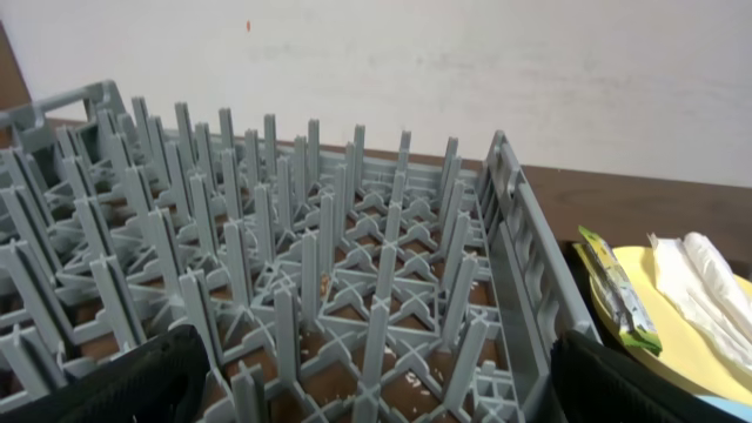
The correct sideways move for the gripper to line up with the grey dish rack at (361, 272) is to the left.
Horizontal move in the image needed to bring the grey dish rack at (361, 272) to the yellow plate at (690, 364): right.
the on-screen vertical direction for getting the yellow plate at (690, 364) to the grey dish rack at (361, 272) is up
